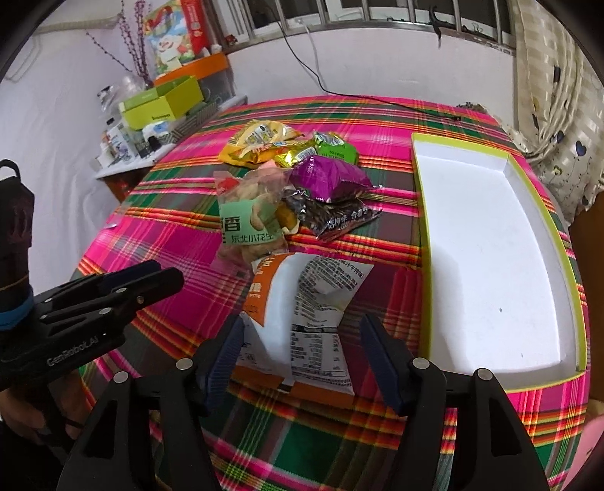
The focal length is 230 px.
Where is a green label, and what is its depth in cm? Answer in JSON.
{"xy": [248, 222], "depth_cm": 16.3}
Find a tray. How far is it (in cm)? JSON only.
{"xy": [464, 186], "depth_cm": 21.1}
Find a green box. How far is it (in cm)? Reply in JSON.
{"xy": [168, 101], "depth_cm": 46.3}
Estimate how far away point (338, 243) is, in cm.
20.2
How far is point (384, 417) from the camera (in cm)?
11.5
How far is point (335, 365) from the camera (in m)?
0.12
